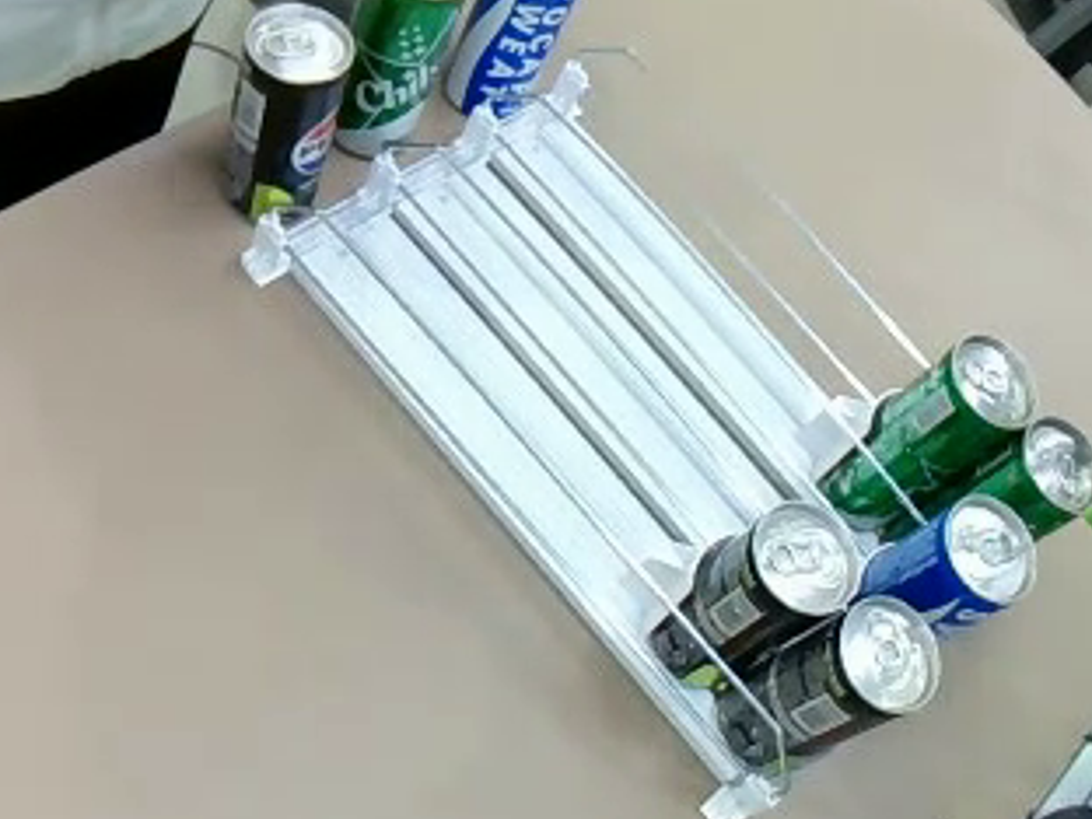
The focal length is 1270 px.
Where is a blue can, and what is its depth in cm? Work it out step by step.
Location: (960, 568)
Edges: (920, 525), (979, 616)
Size in pixels = sqrt((979 - 920)^2 + (616 - 525)^2) = 108 px
Actual size ≈ 4.9 cm
Distance from the camera = focal length * actual size / size in pixels = 1270 * 4.9 / 108 = 57.6 cm
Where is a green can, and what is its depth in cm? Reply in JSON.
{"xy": [946, 428], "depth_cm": 58.2}
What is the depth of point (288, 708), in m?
0.566
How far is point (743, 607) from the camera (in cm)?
53.7
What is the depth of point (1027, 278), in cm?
82.6
